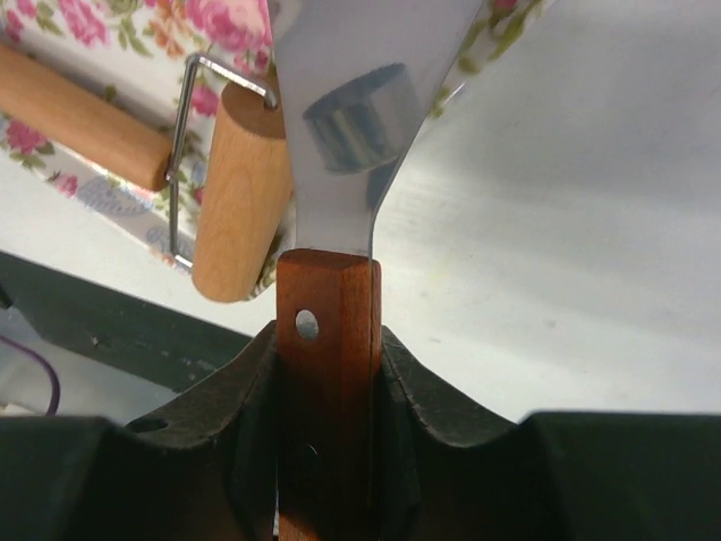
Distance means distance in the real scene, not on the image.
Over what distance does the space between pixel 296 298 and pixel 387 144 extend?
40 mm

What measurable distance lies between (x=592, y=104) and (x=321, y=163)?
0.081 metres

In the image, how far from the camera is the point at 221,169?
16.4 centimetres

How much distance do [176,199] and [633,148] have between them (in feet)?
0.558

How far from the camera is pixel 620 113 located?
0.458 feet

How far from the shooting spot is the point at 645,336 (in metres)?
0.198

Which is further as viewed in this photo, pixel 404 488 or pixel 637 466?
pixel 404 488

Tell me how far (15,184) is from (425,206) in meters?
0.242

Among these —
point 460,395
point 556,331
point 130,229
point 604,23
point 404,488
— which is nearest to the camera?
point 404,488

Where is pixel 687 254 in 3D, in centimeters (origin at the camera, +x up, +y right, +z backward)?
(0.5, 10.7, -16.5)

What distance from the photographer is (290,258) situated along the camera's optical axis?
112mm

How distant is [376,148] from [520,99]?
58mm

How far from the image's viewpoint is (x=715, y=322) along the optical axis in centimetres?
18.2

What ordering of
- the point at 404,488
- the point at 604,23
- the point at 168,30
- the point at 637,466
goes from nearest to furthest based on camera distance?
the point at 637,466, the point at 404,488, the point at 604,23, the point at 168,30

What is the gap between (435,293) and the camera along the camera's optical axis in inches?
8.70

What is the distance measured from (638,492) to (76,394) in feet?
2.097

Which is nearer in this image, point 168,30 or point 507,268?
point 168,30

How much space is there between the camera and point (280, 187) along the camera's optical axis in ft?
0.542

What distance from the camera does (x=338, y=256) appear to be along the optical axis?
11.1 centimetres

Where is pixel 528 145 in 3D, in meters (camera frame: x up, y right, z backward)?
(0.039, 0.052, -0.155)

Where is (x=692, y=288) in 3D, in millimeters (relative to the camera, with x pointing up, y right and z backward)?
(-6, 115, -174)

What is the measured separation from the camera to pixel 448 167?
17.1 cm

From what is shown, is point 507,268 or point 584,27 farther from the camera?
point 507,268
